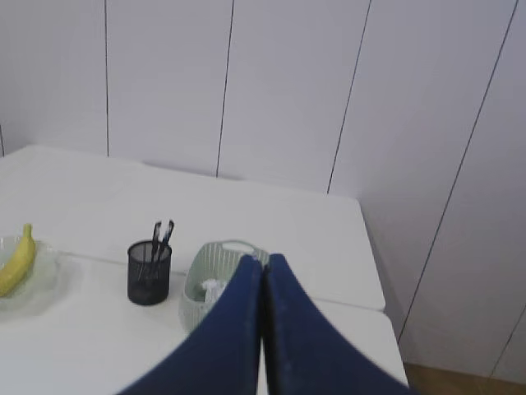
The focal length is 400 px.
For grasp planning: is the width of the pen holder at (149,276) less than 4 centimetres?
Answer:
no
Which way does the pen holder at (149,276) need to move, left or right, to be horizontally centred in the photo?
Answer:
right
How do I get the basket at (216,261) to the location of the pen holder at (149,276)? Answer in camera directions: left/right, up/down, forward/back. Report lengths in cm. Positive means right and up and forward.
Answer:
(-11.3, -0.6, -10.9)
